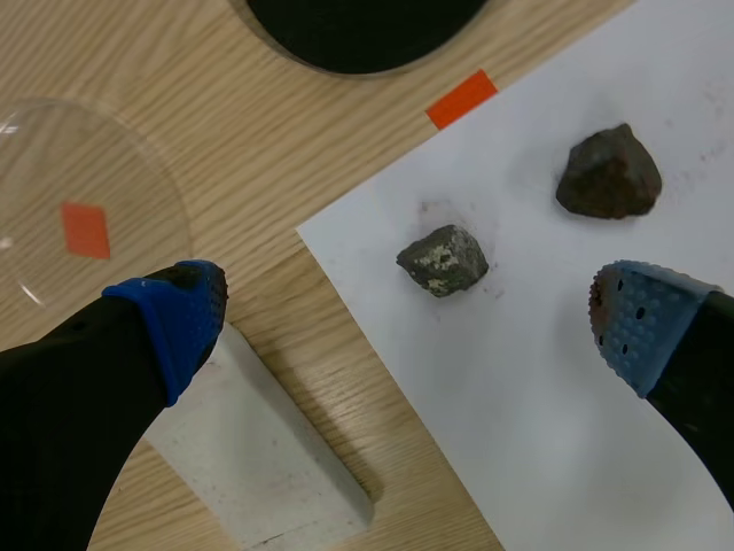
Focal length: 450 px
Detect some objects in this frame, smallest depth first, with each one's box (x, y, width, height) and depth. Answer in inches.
- dark brown rock: [556, 124, 106, 95]; 4.5 in
- dark brown rock: [397, 225, 92, 72]; 5.0 in
- black round disc: [247, 0, 239, 75]; 5.2 in
- orange tape piece: [427, 70, 71, 60]; 5.2 in
- white paper sheet: [299, 0, 435, 551]; 6.3 in
- clear round dish: [0, 100, 190, 246]; 6.8 in
- orange tape piece: [62, 202, 48, 57]; 6.9 in
- white rectangular block: [146, 324, 227, 227]; 6.9 in

